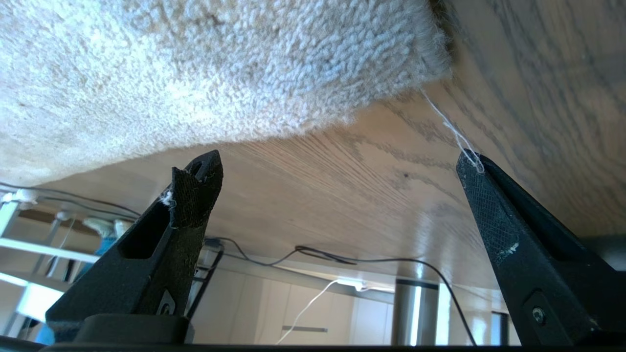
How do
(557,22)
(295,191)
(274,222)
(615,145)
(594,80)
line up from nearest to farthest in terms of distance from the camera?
(557,22), (594,80), (615,145), (295,191), (274,222)

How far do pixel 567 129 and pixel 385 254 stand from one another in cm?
62.4

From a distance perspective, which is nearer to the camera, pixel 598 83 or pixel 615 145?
pixel 598 83

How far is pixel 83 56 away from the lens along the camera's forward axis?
7.41 inches

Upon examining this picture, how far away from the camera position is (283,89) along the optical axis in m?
0.177

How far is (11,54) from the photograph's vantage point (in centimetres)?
20.0

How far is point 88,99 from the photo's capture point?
243 millimetres

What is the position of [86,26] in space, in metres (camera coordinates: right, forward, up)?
(-0.118, 0.163, 0.082)

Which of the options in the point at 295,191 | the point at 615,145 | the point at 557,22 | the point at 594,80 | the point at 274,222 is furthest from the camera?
the point at 274,222

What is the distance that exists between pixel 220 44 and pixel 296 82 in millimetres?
43

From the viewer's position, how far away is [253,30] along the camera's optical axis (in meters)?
0.144

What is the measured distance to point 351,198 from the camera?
0.404 meters

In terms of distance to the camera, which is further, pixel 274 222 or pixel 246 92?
pixel 274 222

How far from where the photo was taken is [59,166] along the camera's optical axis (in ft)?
1.566

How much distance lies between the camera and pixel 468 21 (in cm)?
13.6

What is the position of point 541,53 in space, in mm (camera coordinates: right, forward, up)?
(107, 146, 61)

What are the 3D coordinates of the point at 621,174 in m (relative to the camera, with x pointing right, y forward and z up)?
(0.234, 0.235, 0.007)

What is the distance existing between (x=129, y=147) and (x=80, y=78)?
13.0 cm

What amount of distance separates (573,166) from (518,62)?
0.137 meters

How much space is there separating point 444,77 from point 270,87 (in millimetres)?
95

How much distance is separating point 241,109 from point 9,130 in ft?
1.042

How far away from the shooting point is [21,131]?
34.0cm
